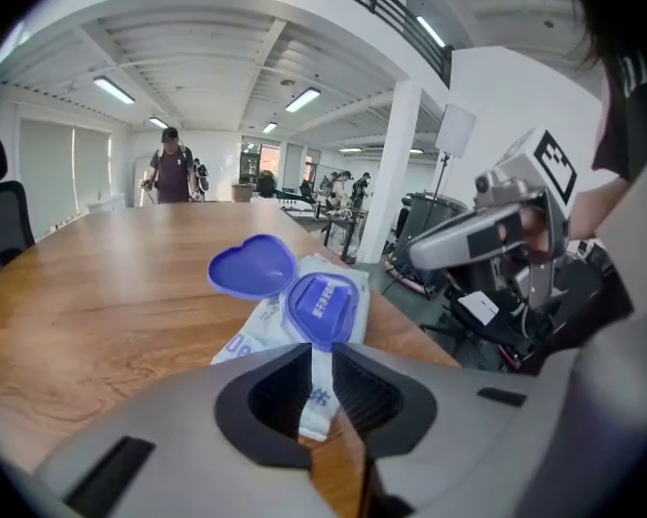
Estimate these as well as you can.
[request] Which is nearer to the camera, would you say: point x=225, y=367 or point x=314, y=346? Answer in JSON.
[reply] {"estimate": "point x=225, y=367"}
[request] Is it point x=342, y=103 or point x=193, y=229 that's farther from the camera? Answer in JSON.
[reply] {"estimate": "point x=342, y=103"}
[request] Camera-to-point x=445, y=247 range, in mm? Answer in JSON.
[reply] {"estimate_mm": 123}
[request] How much deeper does point x=381, y=240 sit in the image than point x=415, y=195, in mm? Answer in JSON.
[reply] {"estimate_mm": 491}
